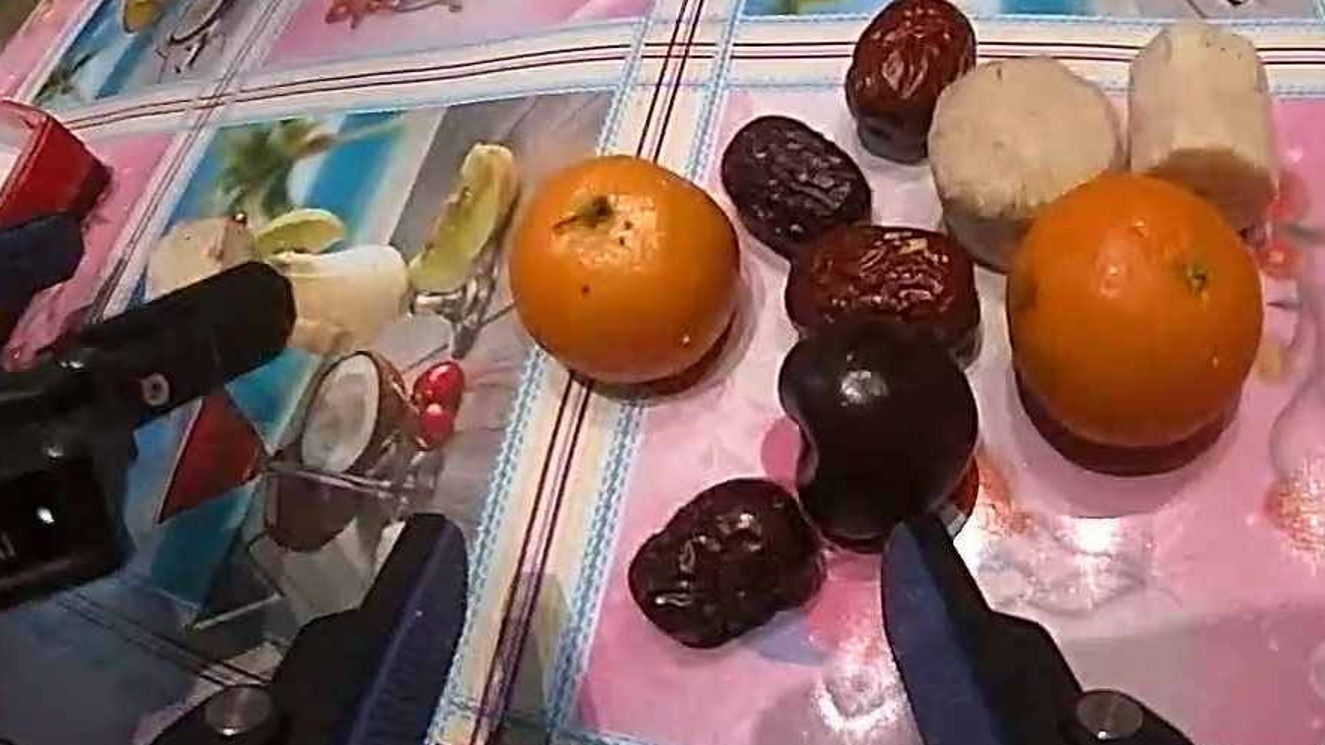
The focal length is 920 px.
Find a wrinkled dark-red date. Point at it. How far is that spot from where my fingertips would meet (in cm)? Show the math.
Where the fingertips would meet: pixel (677, 558), depth ≈ 12.9 cm
Wrinkled dark-red date: pixel (726, 562), depth ≈ 12.0 cm
Ahead = object depth - fingertip depth = 12.0 - 12.9 = -0.9 cm
Right of the fingertips ≈ 0.6 cm
Down from the fingertips ≈ -0.2 cm
Straight-line distance = √(ahead² + right² + down²) = √((-0.9)² + 0.6² + (-0.2)²) = 1.1 cm
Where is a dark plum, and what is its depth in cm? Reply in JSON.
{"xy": [876, 420], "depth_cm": 11.4}
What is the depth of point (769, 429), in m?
0.142
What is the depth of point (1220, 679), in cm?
10.1
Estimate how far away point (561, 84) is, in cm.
19.9
